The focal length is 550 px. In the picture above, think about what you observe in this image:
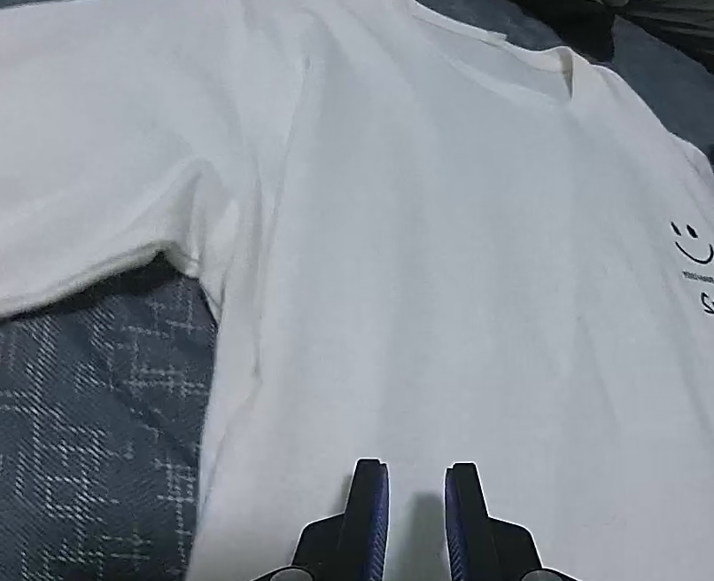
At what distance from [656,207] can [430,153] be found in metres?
0.180

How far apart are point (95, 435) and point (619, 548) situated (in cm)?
16.3

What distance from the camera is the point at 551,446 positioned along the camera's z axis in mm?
169

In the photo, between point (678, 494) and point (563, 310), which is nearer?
point (678, 494)

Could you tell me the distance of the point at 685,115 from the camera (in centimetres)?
55.2

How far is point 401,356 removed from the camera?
0.548 ft

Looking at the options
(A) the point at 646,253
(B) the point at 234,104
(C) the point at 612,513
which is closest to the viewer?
(C) the point at 612,513

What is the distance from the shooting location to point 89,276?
13.7 centimetres

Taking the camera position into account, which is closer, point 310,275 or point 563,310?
point 310,275

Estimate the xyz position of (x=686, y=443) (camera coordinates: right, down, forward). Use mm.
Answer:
(140, 64, 196)

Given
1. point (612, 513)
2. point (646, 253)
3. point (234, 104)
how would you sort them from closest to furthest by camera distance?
point (612, 513), point (234, 104), point (646, 253)

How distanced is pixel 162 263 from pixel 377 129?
122mm

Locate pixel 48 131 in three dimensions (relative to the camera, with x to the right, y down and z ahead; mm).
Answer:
(-108, -56, 163)

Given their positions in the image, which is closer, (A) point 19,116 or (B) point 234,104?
(A) point 19,116

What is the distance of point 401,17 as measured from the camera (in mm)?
336

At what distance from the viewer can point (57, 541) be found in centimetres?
10.4

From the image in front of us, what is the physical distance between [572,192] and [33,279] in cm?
26.1

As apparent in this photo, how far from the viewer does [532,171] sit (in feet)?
0.907

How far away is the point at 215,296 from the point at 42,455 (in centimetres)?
6.6

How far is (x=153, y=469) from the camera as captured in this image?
124mm

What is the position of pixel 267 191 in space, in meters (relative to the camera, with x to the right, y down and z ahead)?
(-0.030, -0.034, 0.183)

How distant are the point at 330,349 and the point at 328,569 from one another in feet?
0.261

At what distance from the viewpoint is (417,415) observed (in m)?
0.157
